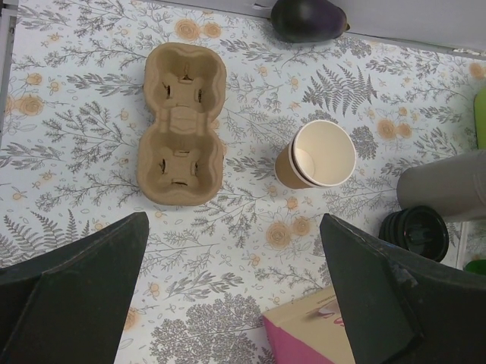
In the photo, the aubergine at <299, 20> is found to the right of the gripper.
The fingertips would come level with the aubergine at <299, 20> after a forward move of 16.3 inches.
